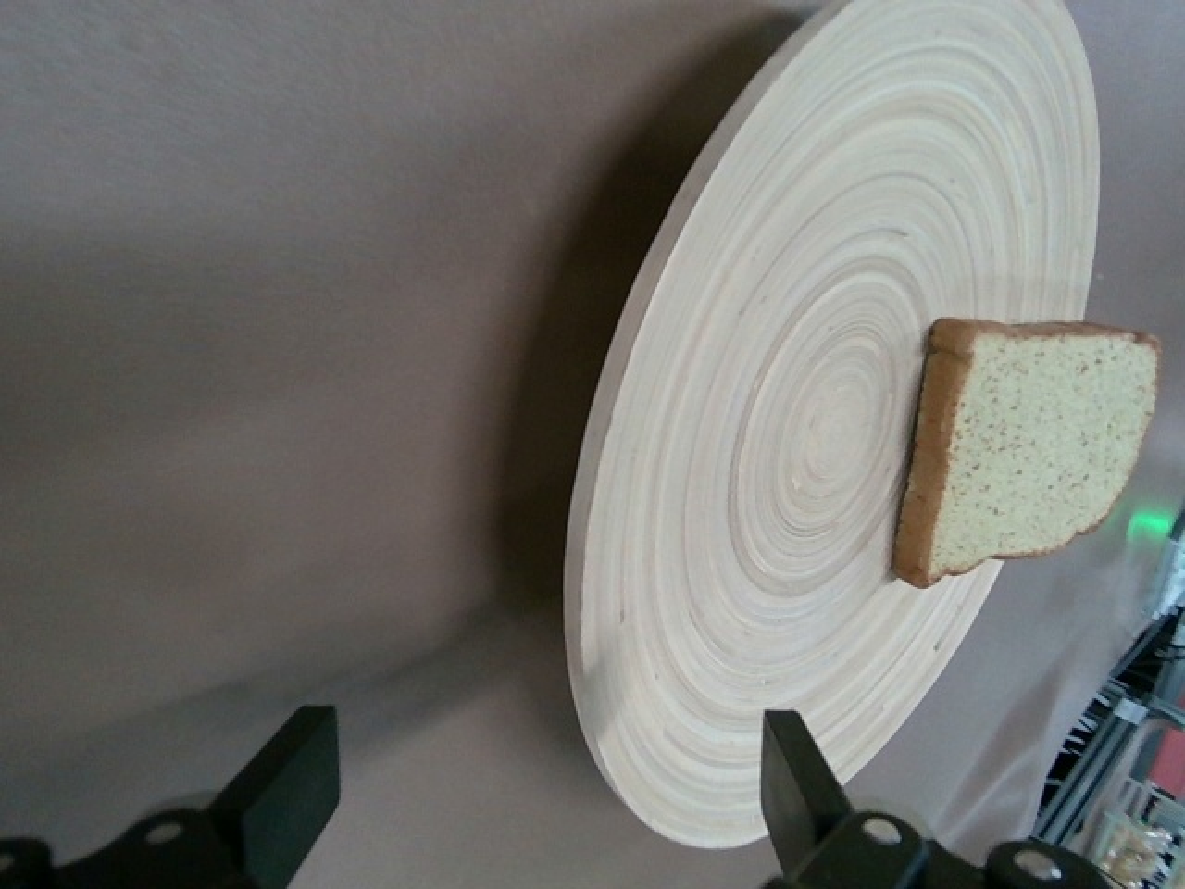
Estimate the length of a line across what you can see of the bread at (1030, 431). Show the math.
Physical span ≈ 10.8 cm
Opposite edges: (1010, 556), (1049, 324)
Span in the image = √((1049 - 1010)² + (556 - 324)²) = 235 px
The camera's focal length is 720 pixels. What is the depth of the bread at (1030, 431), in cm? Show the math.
Distance from the camera = focal length × physical span / span in the image = 720 × 10.8 / 235 = 33.1 cm
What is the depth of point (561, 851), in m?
0.251
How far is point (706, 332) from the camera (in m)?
0.175
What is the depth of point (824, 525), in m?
0.276
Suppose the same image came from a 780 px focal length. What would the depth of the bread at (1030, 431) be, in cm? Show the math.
Distance from the camera = focal length × physical span / span in the image = 780 × 10.8 / 235 = 35.8 cm
